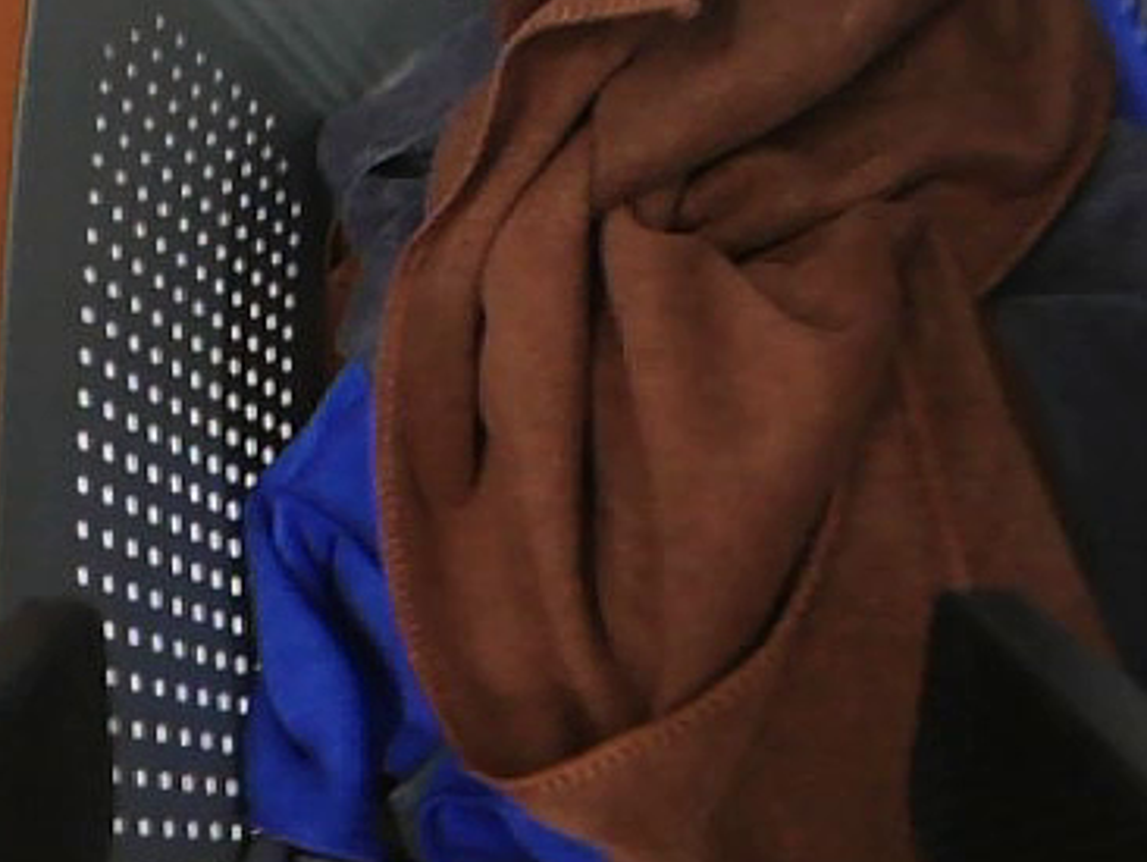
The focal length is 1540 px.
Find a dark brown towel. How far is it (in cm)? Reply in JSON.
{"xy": [697, 446], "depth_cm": 28.9}
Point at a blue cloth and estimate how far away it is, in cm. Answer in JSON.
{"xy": [343, 728], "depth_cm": 37.4}
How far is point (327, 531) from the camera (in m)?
0.400
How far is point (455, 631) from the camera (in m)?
0.325
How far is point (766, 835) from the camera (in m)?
0.282
